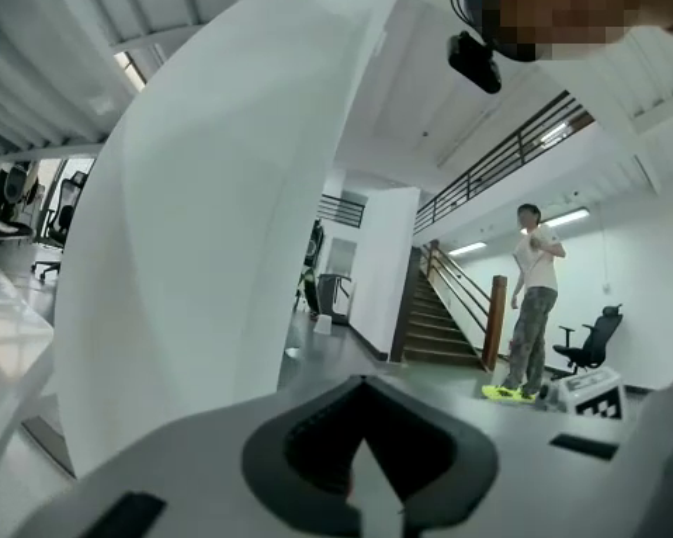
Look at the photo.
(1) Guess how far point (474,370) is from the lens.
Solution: 2.03 m
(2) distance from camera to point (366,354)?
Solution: 2.15 m
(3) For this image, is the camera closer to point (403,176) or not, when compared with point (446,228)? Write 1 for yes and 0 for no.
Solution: 0
